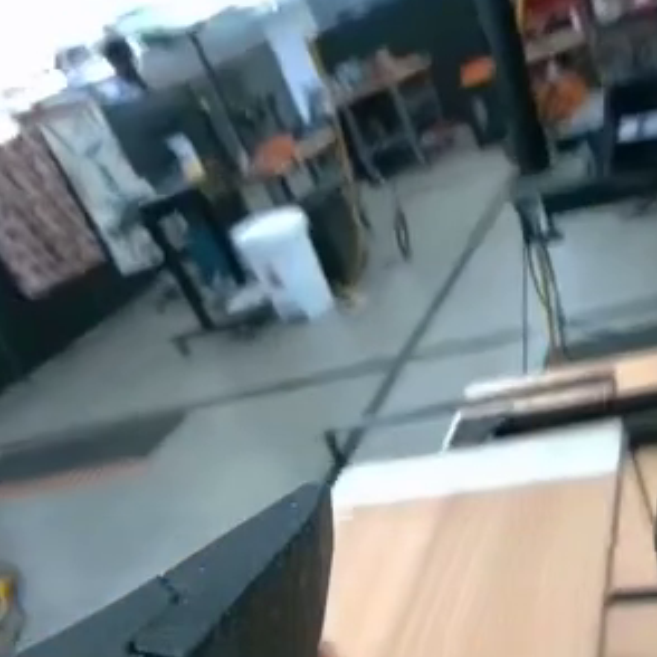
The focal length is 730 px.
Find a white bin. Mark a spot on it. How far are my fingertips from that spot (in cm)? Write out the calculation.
Where the fingertips would meet: pixel (498, 515), depth: about 11.0 cm
White bin: pixel (273, 244), depth: about 402.1 cm
Forward = object depth - fingertip depth = 402.1 - 11.0 = 391.1 cm
Right of the fingertips: about -88.4 cm
Down from the fingertips: about -82.0 cm
Total distance = sqrt(forward^2 + right^2 + down^2) = sqrt(391.1^2 + (-88.4)^2 + (-82.0)^2) = 409.3 cm
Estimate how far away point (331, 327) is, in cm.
398.7
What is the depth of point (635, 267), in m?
3.179
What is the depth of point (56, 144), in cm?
532.8
